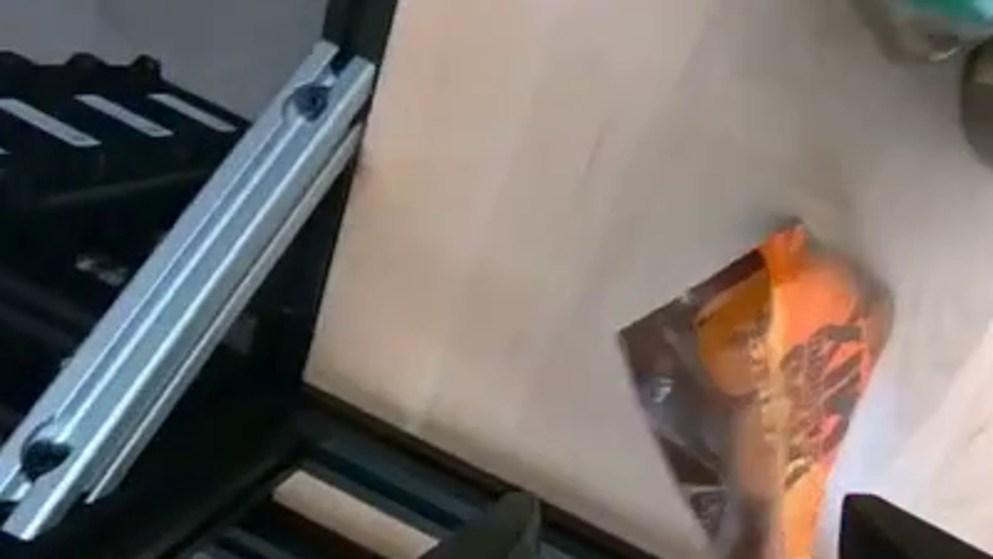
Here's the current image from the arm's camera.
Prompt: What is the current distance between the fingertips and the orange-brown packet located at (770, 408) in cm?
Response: 2.7 cm

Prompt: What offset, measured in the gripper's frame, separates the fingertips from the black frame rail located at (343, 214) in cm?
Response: Left by 9.4 cm, up by 1.9 cm, forward by 15.5 cm

